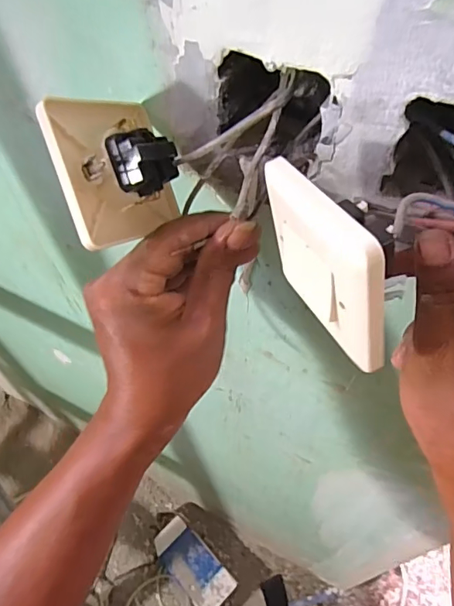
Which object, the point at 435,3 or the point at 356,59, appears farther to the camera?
the point at 356,59

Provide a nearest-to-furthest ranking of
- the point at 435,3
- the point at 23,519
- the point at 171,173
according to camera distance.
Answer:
the point at 435,3
the point at 171,173
the point at 23,519

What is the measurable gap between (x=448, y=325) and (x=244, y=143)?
0.149 m

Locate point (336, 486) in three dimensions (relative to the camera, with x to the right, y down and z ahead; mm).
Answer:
(151, 255, 679)

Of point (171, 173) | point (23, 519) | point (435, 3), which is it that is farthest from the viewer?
point (23, 519)

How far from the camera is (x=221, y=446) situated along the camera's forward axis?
0.784 m

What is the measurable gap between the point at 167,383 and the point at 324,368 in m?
0.197

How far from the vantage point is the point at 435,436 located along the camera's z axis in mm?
242

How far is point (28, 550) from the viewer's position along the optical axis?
0.279 m

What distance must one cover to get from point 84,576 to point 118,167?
0.248 m

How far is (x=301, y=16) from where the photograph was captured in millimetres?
205

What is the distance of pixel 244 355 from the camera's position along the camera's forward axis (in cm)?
48.3

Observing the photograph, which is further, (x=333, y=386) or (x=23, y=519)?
(x=333, y=386)

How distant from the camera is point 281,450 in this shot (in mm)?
649

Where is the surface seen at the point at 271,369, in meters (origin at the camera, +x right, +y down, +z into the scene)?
(0.044, 0.066, 0.480)

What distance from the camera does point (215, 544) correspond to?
1316 mm

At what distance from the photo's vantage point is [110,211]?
0.259 metres

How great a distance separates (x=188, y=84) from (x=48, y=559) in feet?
0.929

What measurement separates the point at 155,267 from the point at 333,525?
0.702m

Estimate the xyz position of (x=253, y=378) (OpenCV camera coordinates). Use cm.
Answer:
(2.7, 8.0, 51.0)

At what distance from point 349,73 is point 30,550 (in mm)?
309

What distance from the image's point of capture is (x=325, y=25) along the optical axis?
203 millimetres

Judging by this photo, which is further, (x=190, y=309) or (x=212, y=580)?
(x=212, y=580)
